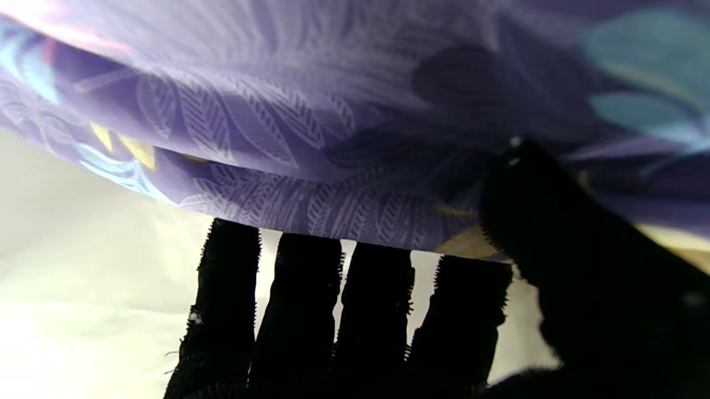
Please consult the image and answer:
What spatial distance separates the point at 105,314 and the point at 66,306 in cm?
5.5

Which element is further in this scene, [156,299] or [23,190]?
[156,299]

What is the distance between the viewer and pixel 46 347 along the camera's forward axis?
453 mm

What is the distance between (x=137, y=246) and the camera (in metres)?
0.489

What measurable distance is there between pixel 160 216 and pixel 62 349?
0.831 feet

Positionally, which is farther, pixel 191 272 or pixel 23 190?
pixel 191 272

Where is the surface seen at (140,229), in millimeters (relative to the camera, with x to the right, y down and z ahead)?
(-332, 42, 483)

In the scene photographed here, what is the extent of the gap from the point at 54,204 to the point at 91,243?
2.82 inches

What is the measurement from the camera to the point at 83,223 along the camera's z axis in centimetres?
44.2

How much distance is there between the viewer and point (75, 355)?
0.481 m

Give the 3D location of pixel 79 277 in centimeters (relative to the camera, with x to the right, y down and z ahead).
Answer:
(-40.8, 11.2, 45.4)

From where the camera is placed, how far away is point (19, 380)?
1.453 ft

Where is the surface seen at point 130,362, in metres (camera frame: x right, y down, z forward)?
(-0.391, 0.286, 0.538)

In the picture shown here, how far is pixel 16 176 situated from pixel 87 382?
354 mm

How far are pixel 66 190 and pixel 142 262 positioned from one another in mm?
151

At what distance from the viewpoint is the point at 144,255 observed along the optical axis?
49.9 cm

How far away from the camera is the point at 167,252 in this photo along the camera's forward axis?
0.519 meters

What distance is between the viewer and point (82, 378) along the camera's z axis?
0.496 m

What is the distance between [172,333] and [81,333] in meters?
0.139

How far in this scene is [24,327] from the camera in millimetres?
429
